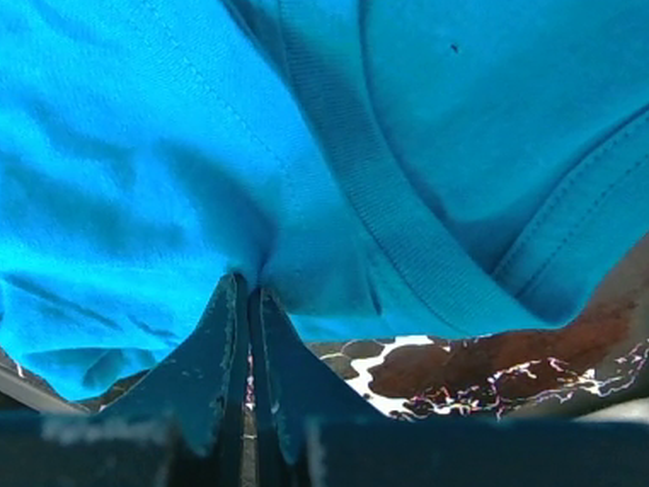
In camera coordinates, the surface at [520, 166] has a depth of 0.149 m.
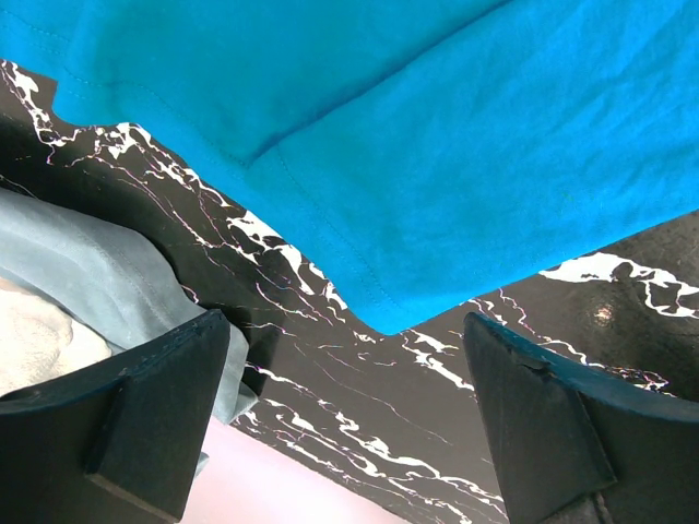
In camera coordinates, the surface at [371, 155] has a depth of 0.160 m.
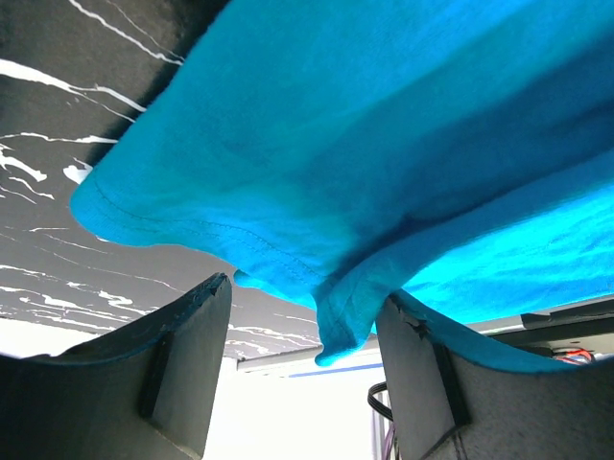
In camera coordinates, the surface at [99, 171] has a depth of 0.101 m.
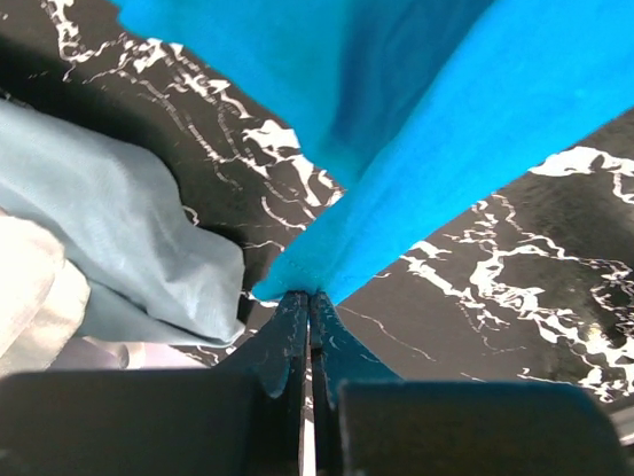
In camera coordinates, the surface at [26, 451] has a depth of 0.030 m.
